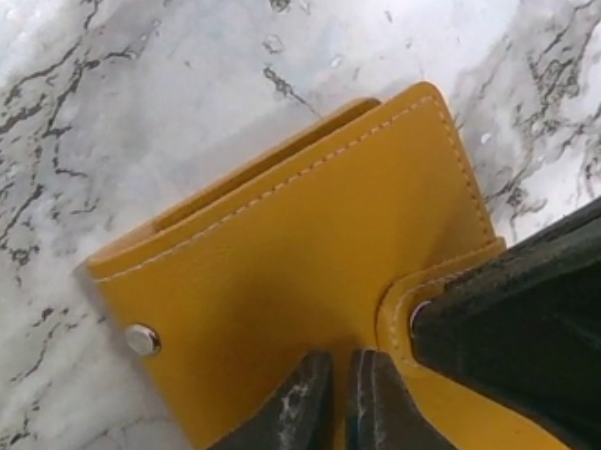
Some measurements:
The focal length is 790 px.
Q1. Where in the image do you see a snap stud, and how far from the camera (in mm)? Don't guess: give n/a if it isn't shown.
A1. (140, 340), 141 mm

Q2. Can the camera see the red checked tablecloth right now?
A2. no

Q3. Estimate the distance from the camera to point (331, 262). Measure in mm. Tell me briefly.
A3. Roughly 153 mm from the viewpoint.

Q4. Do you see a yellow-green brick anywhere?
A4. no

Q5. what is distance of point (215, 274) to the camera
Measure in mm. Tell me briefly.
A5. I'd say 144 mm.

